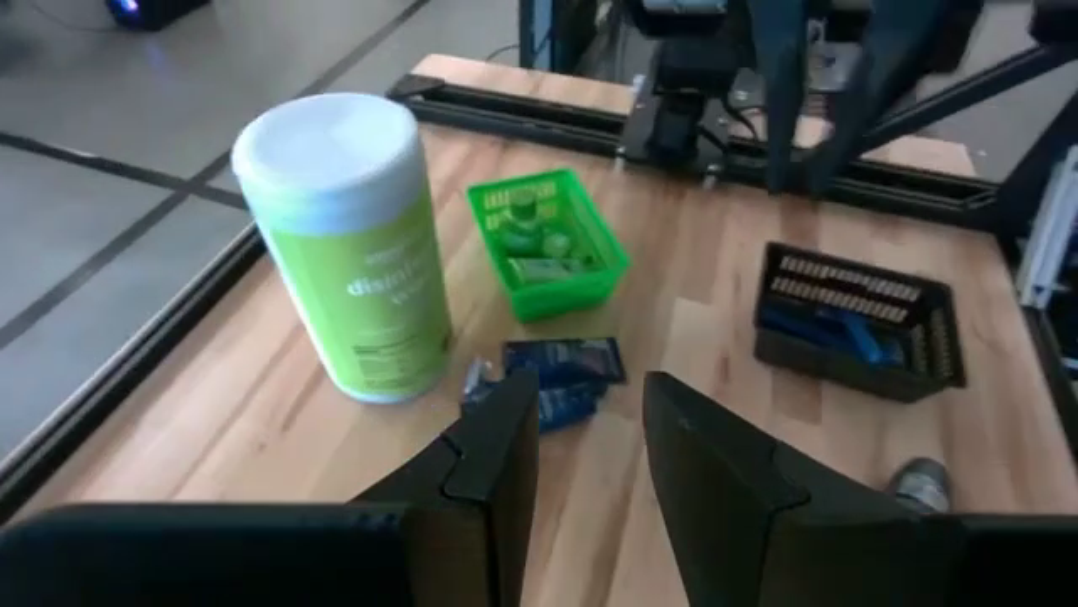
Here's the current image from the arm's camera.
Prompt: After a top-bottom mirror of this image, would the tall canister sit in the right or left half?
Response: Left

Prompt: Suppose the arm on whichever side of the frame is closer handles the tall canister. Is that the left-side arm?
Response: Yes

